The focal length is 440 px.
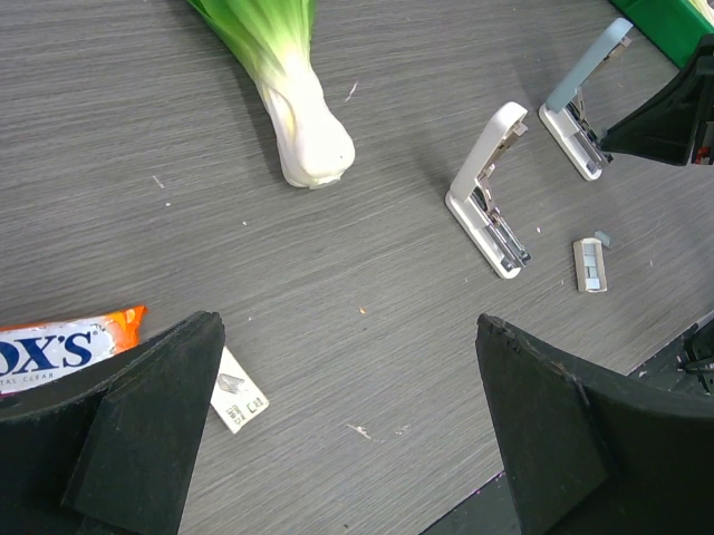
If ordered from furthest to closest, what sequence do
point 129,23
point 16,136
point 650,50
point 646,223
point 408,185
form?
point 650,50 > point 646,223 > point 408,185 > point 129,23 > point 16,136

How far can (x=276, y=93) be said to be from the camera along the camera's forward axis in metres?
0.316

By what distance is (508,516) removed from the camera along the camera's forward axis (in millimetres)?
393

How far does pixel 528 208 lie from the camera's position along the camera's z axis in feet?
1.515

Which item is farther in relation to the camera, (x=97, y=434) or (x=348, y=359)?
(x=348, y=359)

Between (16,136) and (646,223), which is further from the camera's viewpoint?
(646,223)

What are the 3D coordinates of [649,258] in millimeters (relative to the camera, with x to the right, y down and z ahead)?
(360, -15, 535)

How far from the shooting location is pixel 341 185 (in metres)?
0.375

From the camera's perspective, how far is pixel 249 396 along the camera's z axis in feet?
0.994

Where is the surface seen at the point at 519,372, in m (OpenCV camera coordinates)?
(0.041, 0.026, 0.111)

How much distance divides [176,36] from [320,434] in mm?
327

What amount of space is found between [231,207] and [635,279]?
18.42 inches

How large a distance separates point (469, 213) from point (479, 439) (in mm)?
206

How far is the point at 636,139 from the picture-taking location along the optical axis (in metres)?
0.436

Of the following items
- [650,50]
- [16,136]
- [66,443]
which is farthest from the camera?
[650,50]

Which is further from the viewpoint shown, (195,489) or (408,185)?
(408,185)

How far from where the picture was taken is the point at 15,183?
0.279m

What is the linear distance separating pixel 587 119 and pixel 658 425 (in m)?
0.558

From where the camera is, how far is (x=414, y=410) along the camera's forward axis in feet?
1.219

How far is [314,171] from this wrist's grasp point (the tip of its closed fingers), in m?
0.187

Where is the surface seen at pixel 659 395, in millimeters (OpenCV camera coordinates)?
(56, 23, 80)

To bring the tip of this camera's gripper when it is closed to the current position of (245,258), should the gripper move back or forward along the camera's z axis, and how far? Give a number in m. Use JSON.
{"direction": "forward", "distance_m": 0.183}

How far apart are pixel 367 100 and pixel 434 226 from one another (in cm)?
13.1

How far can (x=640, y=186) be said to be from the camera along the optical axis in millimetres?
549

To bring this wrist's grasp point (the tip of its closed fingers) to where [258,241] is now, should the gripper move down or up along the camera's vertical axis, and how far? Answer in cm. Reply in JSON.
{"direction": "up", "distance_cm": 4.0}

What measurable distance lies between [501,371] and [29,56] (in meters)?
0.358

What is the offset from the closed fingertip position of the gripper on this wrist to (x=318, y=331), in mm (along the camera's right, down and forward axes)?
(-28, 31, 198)
